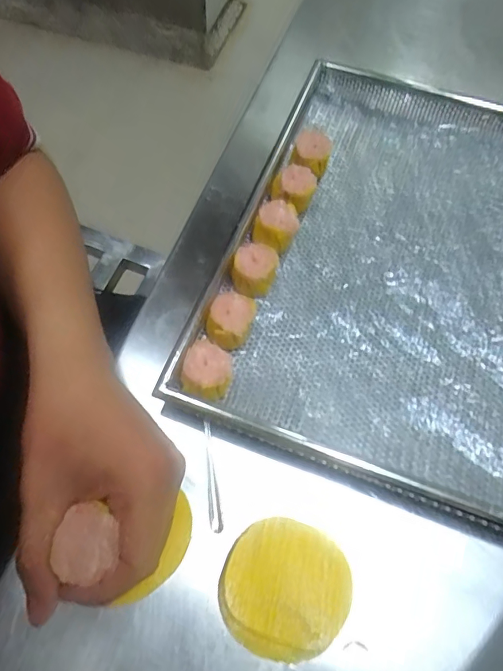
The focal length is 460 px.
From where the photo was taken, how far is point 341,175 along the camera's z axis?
46.3 cm

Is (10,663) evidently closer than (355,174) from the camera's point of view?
Yes

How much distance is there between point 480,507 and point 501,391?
10.4 cm

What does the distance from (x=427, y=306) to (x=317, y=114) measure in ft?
0.786

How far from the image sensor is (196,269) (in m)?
0.406

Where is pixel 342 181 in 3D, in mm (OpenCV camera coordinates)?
(91, -154, 459)

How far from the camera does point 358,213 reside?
0.440 meters

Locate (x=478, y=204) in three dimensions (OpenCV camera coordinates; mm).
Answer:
(218, -126, 447)

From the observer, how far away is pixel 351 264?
0.412 meters

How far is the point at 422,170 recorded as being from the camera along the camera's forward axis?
468mm

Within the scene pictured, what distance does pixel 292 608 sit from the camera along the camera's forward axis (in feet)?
0.951

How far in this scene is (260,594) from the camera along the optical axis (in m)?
0.292

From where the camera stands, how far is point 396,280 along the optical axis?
1.339 feet

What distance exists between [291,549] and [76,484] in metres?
0.158

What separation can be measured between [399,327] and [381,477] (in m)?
0.135

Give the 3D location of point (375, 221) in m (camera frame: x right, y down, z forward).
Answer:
(0.118, -0.109, 0.438)

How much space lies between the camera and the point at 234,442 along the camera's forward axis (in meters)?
0.359

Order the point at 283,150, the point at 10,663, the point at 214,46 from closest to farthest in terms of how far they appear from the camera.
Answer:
1. the point at 10,663
2. the point at 283,150
3. the point at 214,46

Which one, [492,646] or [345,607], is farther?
[492,646]

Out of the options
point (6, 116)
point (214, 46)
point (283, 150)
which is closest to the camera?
point (6, 116)

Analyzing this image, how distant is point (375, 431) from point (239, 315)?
0.133 m

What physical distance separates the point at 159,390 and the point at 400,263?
244 mm

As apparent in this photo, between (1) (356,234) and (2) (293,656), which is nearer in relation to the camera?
(2) (293,656)
